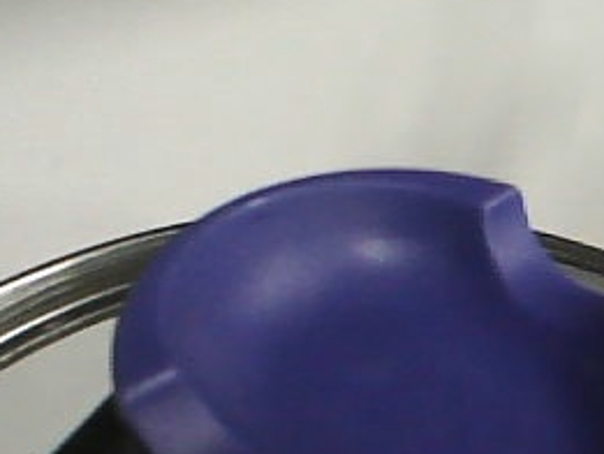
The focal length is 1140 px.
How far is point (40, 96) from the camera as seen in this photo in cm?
34.8

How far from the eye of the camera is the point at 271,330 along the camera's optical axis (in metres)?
0.128

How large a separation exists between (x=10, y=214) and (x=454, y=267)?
24.2cm

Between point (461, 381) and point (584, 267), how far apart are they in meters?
0.086

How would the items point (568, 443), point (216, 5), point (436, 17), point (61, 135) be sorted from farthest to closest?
1. point (436, 17)
2. point (216, 5)
3. point (61, 135)
4. point (568, 443)

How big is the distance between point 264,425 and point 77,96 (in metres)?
0.256

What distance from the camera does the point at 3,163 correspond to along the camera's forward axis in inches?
13.67

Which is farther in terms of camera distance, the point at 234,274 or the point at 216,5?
the point at 216,5

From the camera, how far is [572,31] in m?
0.563

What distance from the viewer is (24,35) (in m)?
0.337

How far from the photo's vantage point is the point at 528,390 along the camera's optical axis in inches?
4.80

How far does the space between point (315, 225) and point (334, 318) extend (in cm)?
1.3

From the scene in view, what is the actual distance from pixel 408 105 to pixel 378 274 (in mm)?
353

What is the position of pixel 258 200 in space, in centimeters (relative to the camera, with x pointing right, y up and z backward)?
(-0.5, 0.3, -13.6)

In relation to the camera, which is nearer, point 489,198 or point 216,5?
point 489,198

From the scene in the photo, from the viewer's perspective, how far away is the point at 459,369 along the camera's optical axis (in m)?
0.125

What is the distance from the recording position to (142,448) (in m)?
0.099

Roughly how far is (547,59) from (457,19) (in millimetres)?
86

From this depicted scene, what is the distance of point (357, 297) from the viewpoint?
0.133 meters

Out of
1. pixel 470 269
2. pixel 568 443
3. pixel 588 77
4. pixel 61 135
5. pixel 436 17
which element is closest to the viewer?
pixel 568 443

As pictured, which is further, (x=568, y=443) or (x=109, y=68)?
(x=109, y=68)

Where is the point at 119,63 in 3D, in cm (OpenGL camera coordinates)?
(-5.7, 5.1, -36.4)

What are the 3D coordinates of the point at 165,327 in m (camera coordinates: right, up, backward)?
(-0.013, -0.010, -0.116)
